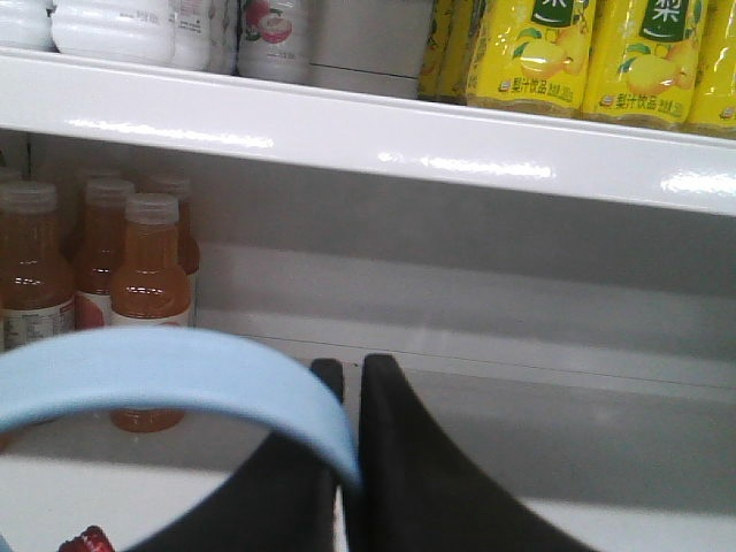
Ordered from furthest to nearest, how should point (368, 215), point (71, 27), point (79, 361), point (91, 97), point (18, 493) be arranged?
point (368, 215) → point (18, 493) → point (71, 27) → point (91, 97) → point (79, 361)

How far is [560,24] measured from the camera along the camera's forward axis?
30.9 centimetres

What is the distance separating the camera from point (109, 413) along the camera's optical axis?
0.48 meters

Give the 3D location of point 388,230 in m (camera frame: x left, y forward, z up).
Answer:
(-0.037, 0.626, 0.022)

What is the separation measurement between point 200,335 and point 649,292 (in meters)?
0.67

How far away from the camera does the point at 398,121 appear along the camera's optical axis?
9.68 inches

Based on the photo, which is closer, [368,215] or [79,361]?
[79,361]

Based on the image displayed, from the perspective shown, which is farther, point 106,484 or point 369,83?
point 369,83

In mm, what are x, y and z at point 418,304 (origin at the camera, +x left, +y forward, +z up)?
(-74, 655, -62)

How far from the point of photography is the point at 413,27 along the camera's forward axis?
1.642 feet

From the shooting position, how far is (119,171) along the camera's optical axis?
21.72 inches

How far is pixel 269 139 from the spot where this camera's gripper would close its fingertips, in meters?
0.15

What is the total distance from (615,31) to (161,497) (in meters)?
0.42

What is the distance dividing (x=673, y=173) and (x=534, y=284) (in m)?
0.41

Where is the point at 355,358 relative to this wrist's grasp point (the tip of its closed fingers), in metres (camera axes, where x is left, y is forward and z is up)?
(-0.002, 0.525, -0.092)

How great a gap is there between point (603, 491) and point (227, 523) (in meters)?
0.52

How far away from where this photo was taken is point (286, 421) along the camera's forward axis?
0.276ft

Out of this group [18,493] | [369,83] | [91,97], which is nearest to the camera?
[91,97]

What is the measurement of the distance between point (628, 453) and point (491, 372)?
0.16 meters

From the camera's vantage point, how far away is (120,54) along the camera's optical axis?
0.28 metres

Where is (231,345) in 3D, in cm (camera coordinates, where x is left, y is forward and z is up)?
(2.0, 9.3, -1.6)

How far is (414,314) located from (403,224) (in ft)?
0.36

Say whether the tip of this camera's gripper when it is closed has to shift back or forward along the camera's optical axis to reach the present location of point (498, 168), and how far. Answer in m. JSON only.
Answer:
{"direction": "forward", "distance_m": 0.126}

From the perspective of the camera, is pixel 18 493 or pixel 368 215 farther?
pixel 368 215

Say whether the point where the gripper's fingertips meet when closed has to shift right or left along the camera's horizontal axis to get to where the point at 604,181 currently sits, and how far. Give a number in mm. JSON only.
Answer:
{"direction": "right", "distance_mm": 108}

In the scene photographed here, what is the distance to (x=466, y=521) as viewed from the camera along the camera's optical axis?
6.3 centimetres

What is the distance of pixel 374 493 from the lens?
0.08 metres
